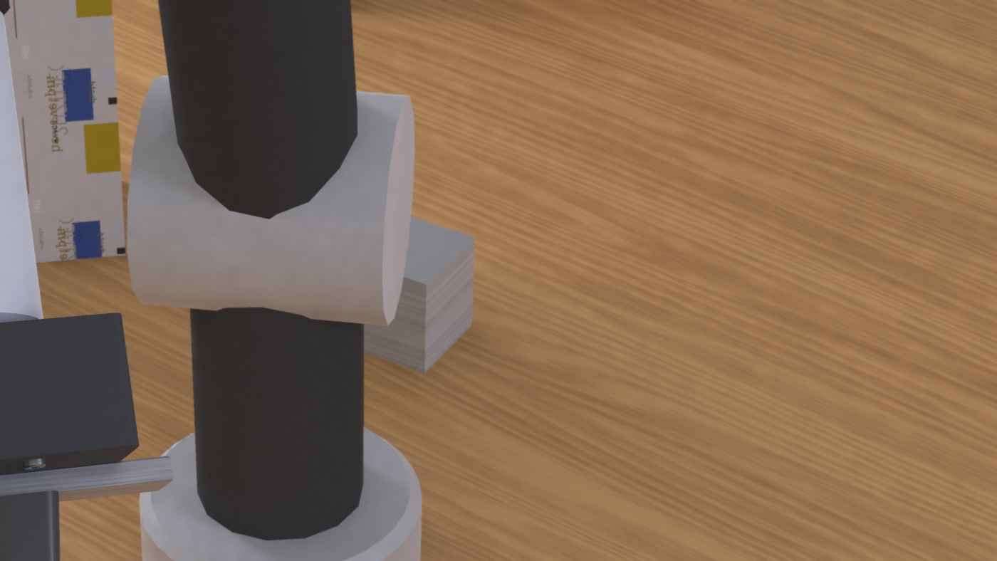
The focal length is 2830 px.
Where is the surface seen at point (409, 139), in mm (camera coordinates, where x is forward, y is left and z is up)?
(919, 29, 46)

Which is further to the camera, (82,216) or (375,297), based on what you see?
(82,216)

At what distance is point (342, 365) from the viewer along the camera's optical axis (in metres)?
0.925

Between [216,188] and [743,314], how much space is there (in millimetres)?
324

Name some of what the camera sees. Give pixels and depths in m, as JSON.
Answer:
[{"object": "block", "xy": [428, 299], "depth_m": 1.074}]

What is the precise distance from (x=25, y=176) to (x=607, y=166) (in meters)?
0.254

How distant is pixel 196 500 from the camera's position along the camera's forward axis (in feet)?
3.176

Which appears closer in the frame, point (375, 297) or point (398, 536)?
point (375, 297)

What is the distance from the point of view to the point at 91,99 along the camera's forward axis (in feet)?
3.637

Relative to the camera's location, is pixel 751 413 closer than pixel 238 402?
No

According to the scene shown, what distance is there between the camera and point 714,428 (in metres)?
1.068

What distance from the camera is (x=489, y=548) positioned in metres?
1.006

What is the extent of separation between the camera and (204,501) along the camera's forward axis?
96.1 centimetres

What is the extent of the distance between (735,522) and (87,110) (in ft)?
1.000

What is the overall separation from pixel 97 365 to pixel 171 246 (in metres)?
0.255

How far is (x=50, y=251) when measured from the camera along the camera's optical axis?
1.144 metres

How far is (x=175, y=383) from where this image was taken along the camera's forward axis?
3.550ft

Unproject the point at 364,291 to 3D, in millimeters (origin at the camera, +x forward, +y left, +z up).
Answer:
(881, 42, -3)
